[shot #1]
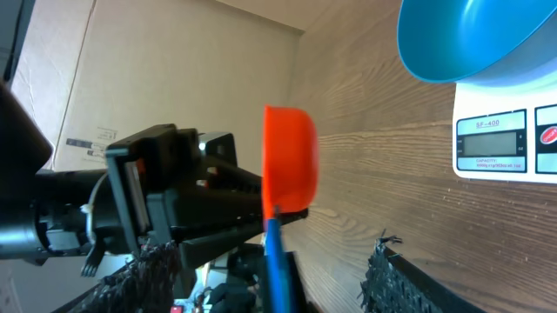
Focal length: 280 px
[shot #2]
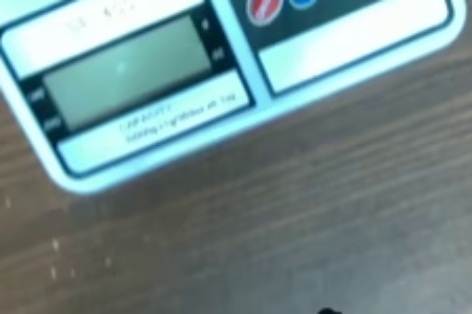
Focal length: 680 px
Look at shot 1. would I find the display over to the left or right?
Right
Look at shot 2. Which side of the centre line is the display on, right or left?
Left
